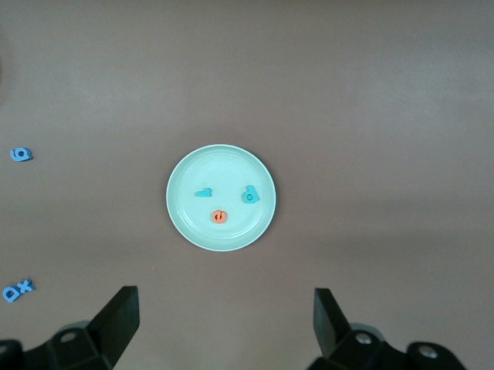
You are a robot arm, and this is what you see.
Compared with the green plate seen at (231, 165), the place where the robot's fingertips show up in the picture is lower.
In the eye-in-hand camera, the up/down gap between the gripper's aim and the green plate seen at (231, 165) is 5.3 centimeters up.
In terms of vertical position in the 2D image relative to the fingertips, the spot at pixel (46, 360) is further down.
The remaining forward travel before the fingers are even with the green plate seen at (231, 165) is 39.3 centimeters.
